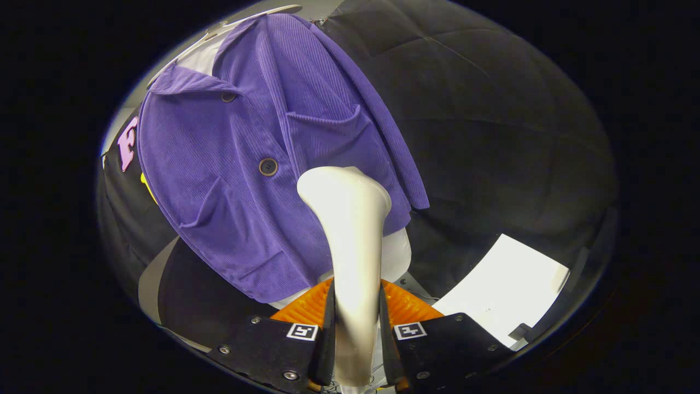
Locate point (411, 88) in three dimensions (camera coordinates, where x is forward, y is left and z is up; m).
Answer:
(0.487, -0.196, 0.468)

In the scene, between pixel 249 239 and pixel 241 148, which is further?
pixel 249 239

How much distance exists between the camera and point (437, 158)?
0.553 meters

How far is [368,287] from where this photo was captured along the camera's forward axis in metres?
0.111

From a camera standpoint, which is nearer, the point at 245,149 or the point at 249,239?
the point at 245,149

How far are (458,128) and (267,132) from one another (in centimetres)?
55.1

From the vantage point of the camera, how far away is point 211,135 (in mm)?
136

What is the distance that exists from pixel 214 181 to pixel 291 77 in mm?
154

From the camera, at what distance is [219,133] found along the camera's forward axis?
0.140 meters

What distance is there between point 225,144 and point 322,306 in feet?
0.656

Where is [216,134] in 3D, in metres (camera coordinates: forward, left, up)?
(0.139, 0.154, 0.088)

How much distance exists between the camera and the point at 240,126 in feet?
0.461

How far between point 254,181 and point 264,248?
0.093 meters

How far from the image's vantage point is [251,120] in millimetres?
143

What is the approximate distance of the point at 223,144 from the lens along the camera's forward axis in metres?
0.147

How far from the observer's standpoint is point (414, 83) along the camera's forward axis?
46.8cm

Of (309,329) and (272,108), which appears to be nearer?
(309,329)
